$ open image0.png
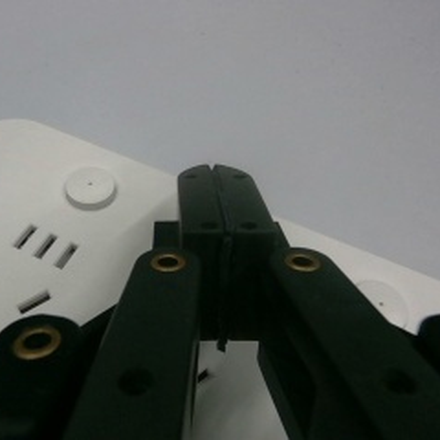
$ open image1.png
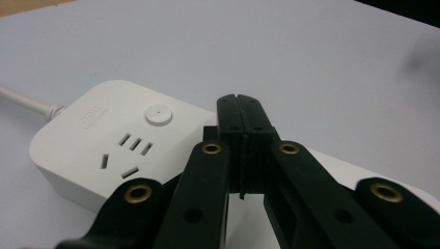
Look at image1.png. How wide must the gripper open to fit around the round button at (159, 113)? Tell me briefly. The width across the round button at (159, 113) works out to 14 mm.
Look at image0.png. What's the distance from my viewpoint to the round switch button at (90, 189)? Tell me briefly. The distance from the camera to the round switch button at (90, 189) is 114 mm.
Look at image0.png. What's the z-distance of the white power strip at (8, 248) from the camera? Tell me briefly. The distance from the camera to the white power strip at (8, 248) is 102 mm.
